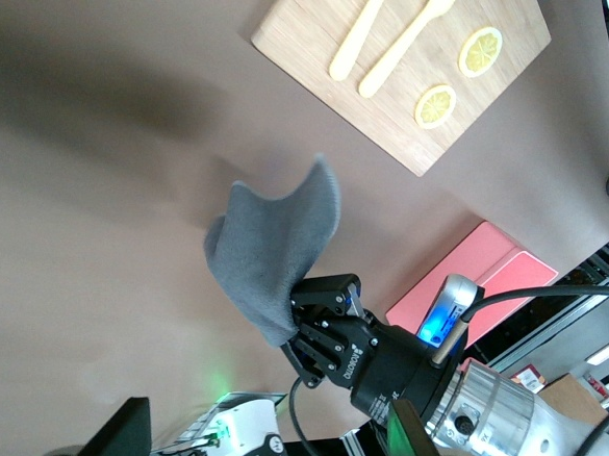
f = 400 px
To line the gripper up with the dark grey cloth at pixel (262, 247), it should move two centimetres left and five centimetres up.
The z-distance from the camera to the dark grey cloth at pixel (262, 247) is thirty-nine centimetres.
